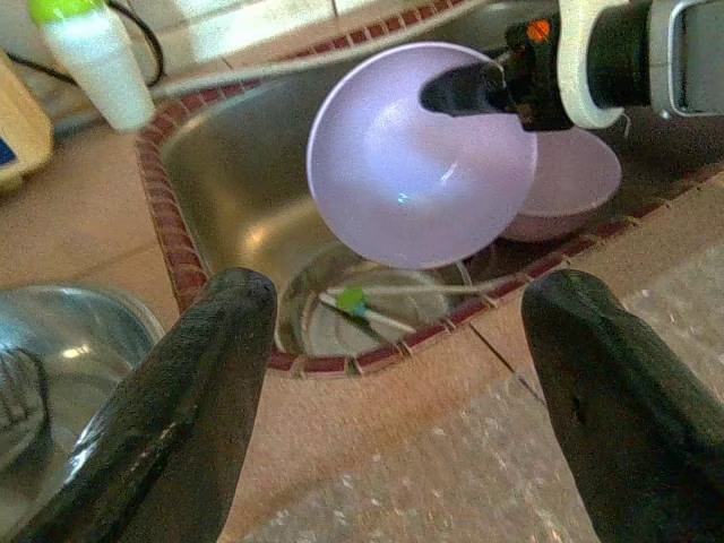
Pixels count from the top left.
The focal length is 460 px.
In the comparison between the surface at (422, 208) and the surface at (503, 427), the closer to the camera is the surface at (503, 427).
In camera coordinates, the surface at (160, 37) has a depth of 41.6 cm.
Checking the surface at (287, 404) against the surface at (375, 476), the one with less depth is the surface at (375, 476).
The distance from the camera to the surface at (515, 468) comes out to 13.9 cm.
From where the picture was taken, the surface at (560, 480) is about 13.4 cm away.
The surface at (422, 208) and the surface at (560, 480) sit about 24.4 cm from each other.
